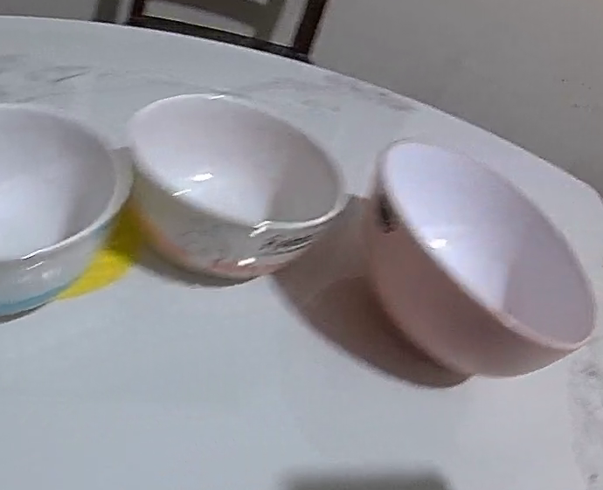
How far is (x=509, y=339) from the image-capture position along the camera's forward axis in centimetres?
24.4

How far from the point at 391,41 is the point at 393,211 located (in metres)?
1.069

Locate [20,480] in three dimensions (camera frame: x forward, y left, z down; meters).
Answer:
(0.175, 0.109, 0.090)

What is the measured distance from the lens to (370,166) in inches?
18.17

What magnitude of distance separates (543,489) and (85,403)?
274 mm

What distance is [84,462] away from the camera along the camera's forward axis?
0.630ft

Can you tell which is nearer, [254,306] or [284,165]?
[254,306]

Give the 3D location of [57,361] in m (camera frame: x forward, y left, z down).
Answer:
(0.220, 0.109, 0.050)

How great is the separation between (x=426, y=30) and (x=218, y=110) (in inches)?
41.09

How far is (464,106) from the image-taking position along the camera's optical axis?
136.5 cm

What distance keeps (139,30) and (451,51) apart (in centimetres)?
94.2

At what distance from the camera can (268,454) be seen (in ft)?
0.754

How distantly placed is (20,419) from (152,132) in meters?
0.168

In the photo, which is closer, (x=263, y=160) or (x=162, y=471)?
(x=162, y=471)

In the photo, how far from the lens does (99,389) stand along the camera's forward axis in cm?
21.9

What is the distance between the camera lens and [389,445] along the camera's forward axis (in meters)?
0.263

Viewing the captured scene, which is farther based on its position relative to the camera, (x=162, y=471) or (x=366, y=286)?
(x=366, y=286)

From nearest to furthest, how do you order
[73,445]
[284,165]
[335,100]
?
[73,445] → [284,165] → [335,100]

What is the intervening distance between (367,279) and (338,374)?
0.273ft

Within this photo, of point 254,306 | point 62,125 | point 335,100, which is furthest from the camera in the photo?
point 335,100

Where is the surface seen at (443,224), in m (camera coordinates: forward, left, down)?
(0.362, -0.097, -0.018)

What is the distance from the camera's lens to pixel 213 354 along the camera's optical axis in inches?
10.14

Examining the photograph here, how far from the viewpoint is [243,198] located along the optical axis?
0.345m
